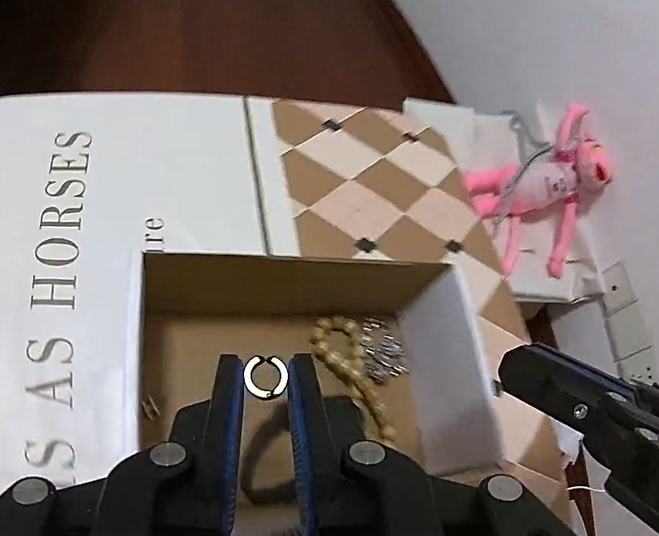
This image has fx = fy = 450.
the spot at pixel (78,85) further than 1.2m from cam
No.

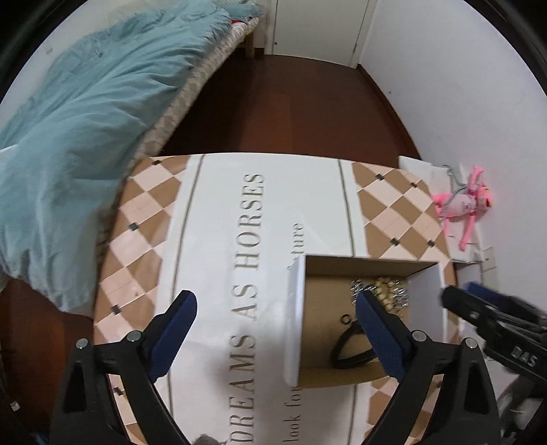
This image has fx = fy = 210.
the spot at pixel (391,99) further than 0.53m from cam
Yes.

